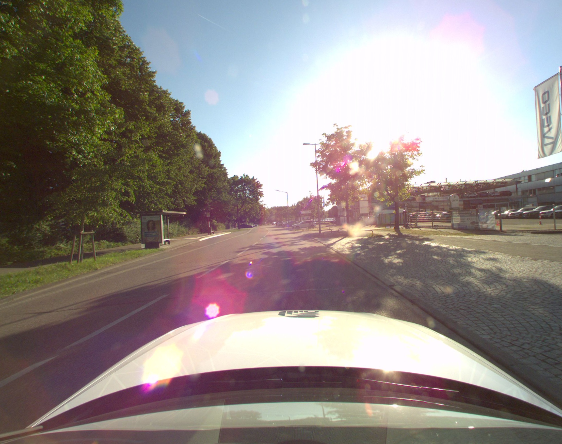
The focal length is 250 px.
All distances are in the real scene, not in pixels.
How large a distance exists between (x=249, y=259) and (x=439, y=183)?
64.7 m

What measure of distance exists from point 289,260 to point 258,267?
1.71 metres

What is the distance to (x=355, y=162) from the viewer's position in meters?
17.9

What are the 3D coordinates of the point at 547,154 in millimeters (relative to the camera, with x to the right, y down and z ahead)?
(15737, -3939, 13515)

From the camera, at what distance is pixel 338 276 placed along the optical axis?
6453 mm

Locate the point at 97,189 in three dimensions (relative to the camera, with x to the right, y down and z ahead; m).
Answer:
(-7.01, -1.23, 9.89)

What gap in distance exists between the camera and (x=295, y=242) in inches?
690

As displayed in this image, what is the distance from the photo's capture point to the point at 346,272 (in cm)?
692

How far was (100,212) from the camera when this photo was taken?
1028 cm

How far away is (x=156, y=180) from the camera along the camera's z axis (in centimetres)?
1716

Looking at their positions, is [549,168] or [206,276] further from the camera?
[549,168]

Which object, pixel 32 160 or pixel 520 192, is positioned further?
pixel 520 192

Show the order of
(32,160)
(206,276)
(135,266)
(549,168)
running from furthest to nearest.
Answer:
1. (549,168)
2. (32,160)
3. (135,266)
4. (206,276)

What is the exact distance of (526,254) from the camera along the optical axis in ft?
23.2

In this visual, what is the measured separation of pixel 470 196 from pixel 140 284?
7059 centimetres

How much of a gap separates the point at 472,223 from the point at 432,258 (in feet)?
43.5

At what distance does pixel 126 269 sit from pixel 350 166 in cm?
1506

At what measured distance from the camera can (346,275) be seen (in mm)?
6555

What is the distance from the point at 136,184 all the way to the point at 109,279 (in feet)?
16.1

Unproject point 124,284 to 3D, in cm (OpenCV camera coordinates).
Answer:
(-427, 169, 708)

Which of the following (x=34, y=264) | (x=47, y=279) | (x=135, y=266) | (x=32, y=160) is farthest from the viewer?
(x=32, y=160)

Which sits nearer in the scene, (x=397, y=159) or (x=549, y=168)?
(x=397, y=159)

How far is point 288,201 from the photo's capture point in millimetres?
57103
